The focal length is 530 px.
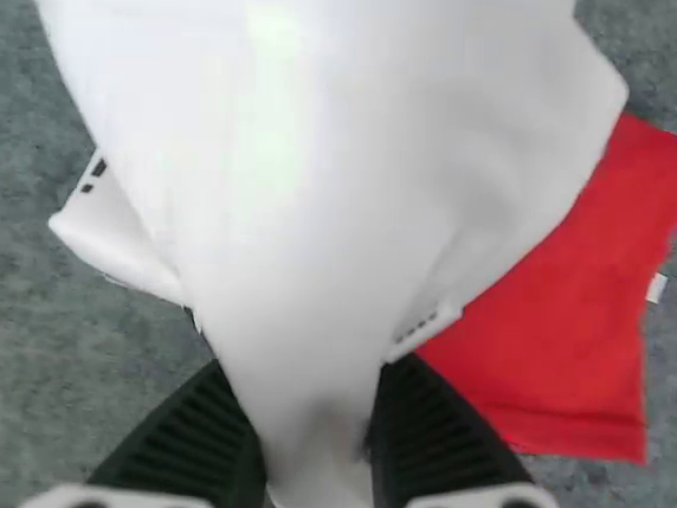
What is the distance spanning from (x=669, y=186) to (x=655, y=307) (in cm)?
12.0

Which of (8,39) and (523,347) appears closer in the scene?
(523,347)

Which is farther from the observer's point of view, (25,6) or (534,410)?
(25,6)

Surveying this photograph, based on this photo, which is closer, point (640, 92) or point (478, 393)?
point (478, 393)

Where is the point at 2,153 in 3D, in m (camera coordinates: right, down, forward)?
(-0.165, -0.050, 0.271)

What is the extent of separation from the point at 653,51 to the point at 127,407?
1.198 ft

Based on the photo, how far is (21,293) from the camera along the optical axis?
10.79 inches

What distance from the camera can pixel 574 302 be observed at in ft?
0.780

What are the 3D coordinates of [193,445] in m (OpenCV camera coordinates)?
(-0.024, 0.031, 0.089)

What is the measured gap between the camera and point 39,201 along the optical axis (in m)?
0.274

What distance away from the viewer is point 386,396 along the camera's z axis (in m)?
0.105

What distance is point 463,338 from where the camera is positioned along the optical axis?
0.768 ft

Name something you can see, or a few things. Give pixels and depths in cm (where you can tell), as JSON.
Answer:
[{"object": "folded red shirt", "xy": [569, 303], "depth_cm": 23.8}, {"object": "white shirt", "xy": [316, 186]}]

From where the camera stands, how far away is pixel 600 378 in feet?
0.784

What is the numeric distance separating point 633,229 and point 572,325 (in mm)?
51

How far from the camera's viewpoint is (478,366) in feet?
0.767

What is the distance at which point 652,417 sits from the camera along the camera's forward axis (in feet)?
1.075

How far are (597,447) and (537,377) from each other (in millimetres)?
40
